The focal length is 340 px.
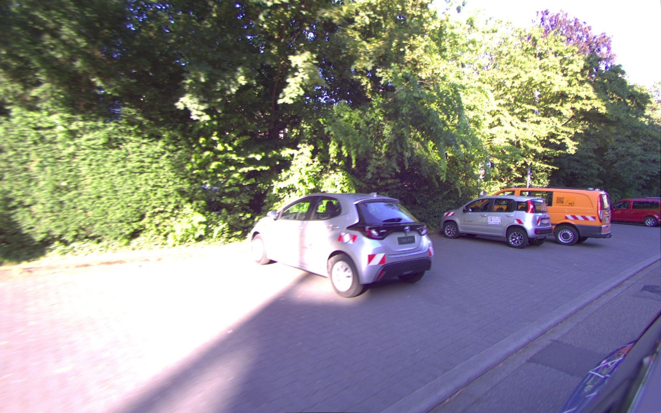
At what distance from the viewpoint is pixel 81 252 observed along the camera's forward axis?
6.69 m

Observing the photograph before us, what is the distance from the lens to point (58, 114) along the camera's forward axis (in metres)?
6.33

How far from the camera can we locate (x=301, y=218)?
6015 mm

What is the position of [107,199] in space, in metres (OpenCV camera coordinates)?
(-4.36, -0.05, 6.84)

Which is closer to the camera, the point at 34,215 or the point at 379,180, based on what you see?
the point at 34,215

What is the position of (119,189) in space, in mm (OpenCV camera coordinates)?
(-4227, -248, 6982)

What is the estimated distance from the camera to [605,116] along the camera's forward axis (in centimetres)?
1771

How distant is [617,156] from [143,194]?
3092 cm

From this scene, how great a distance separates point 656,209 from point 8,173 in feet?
103

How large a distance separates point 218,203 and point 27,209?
4.33 metres

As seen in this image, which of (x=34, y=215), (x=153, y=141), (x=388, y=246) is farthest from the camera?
(x=153, y=141)

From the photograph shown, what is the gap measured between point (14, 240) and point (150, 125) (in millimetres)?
3186

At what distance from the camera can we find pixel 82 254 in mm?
6624

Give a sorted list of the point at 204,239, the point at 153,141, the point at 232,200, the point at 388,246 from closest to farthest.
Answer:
the point at 388,246
the point at 153,141
the point at 204,239
the point at 232,200

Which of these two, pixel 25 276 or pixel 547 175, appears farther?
pixel 547 175

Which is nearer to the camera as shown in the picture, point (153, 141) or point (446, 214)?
point (153, 141)

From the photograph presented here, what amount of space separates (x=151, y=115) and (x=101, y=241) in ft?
9.00

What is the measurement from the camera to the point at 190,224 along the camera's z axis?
25.5 ft

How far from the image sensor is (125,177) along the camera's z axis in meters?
7.02

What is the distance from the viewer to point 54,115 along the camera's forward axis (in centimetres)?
633

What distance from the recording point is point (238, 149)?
8.90 m

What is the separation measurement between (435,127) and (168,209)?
6316 mm

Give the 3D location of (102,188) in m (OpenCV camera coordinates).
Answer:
(-4.44, -0.28, 6.77)
